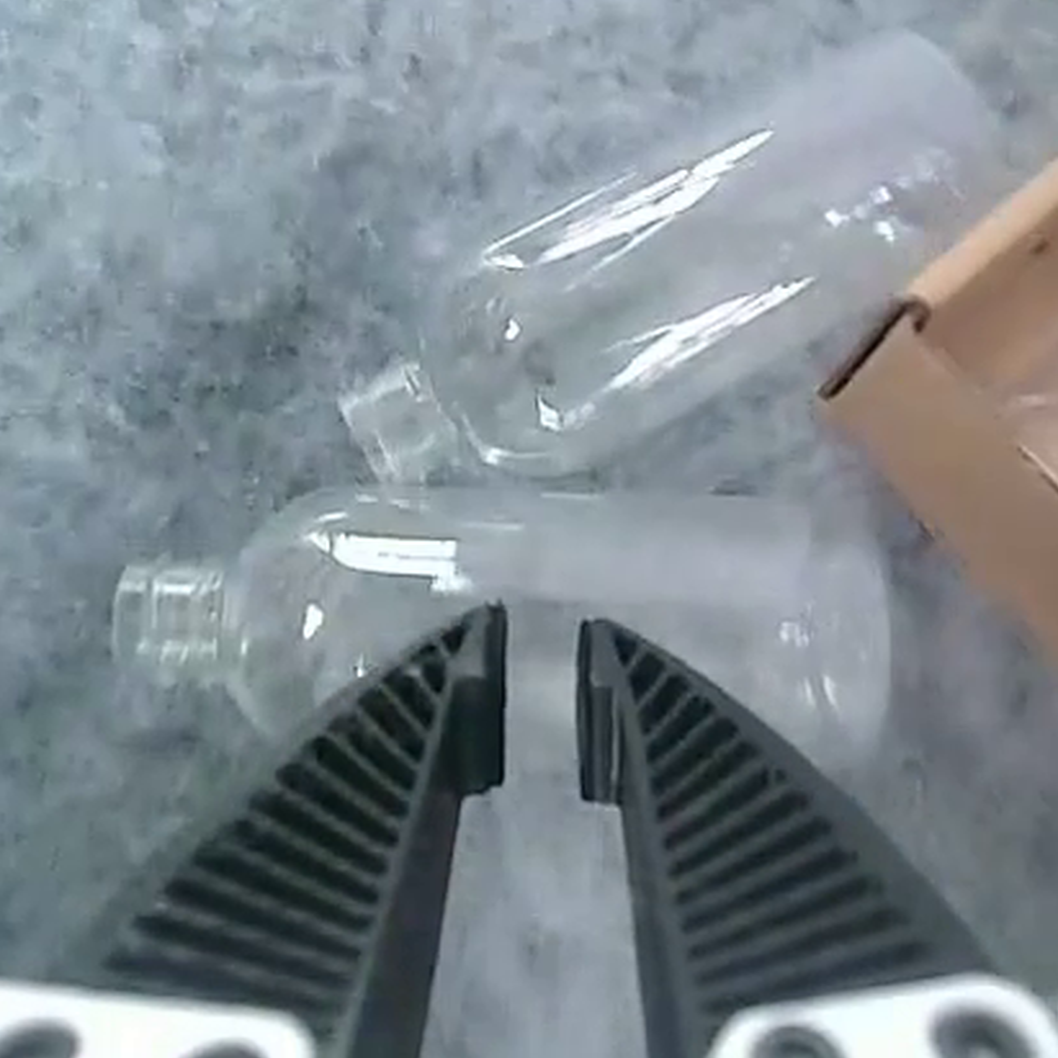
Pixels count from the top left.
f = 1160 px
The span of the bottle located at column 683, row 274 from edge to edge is 5 cm.
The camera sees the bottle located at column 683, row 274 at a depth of 23 cm.
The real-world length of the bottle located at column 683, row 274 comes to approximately 15 cm.
